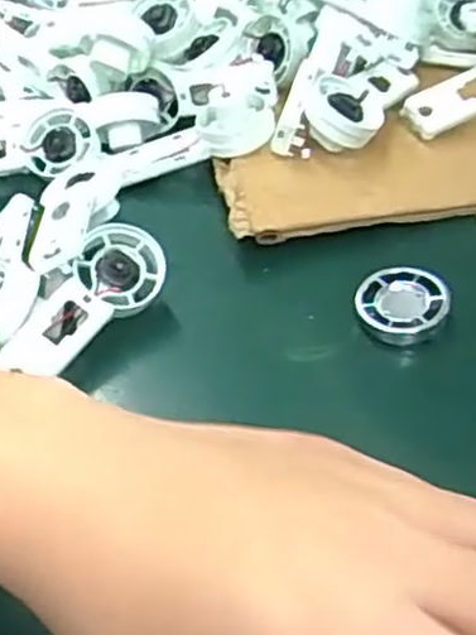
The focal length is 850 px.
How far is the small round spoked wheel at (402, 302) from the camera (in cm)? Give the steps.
Opposite edges: (354, 306), (451, 306)
Real span ≈ 4.3 cm
Apparent span = 451 - 354 = 97 px
Distance = focal length × real span / apparent span = 850 × 4.3 / 97 = 37.7 cm
